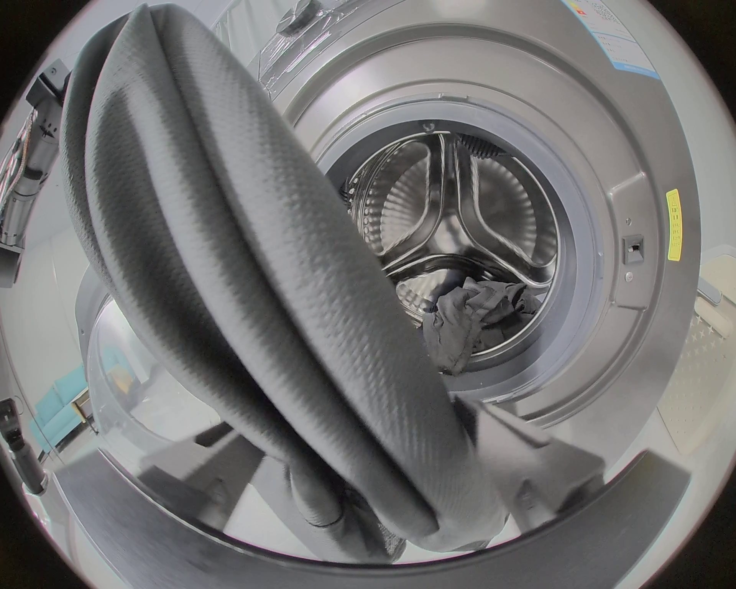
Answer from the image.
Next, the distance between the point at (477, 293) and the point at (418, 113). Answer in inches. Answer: 9.8 inches.
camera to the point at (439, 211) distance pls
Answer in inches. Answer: 15.1 inches.
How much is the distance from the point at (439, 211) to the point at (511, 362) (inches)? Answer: 12.4 inches.
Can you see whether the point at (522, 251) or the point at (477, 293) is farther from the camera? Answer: The point at (522, 251).
